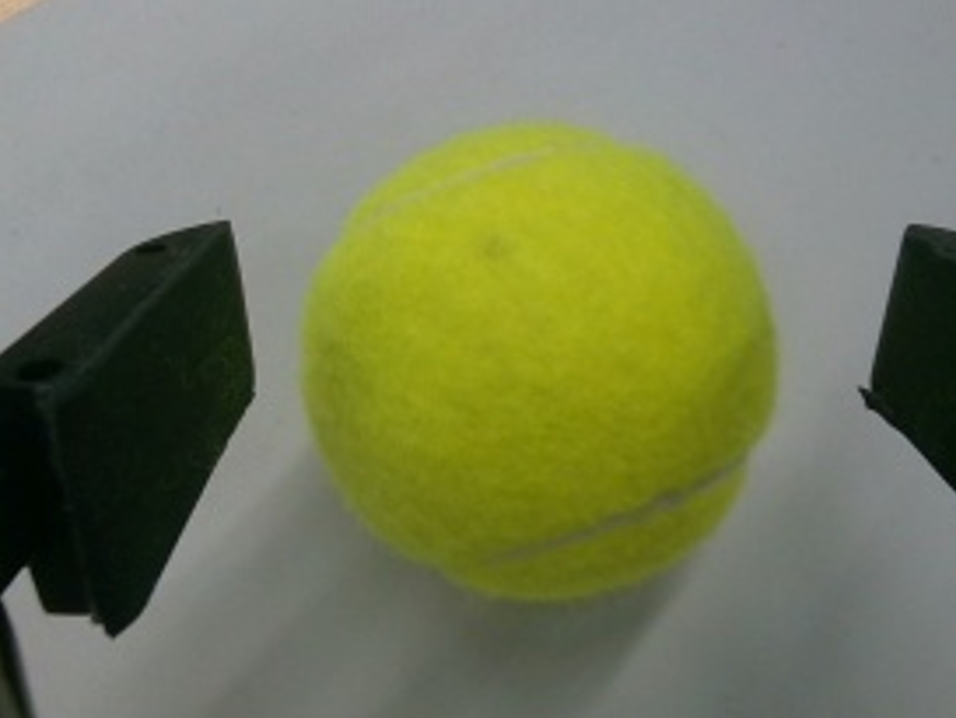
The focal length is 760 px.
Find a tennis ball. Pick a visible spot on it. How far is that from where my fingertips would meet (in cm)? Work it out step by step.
Where the fingertips would meet: pixel (547, 295), depth ≈ 10.8 cm
Tennis ball: pixel (544, 355), depth ≈ 8.2 cm
Ahead = object depth - fingertip depth = 8.2 - 10.8 = -2.6 cm
Right of the fingertips ≈ -0.1 cm
Down from the fingertips ≈ 0.8 cm
Straight-line distance = √(ahead² + right² + down²) = √((-2.6)² + (-0.1)² + 0.8²) = 2.7 cm
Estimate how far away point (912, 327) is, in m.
0.09
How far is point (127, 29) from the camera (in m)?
0.17
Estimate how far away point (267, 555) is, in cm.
12.8
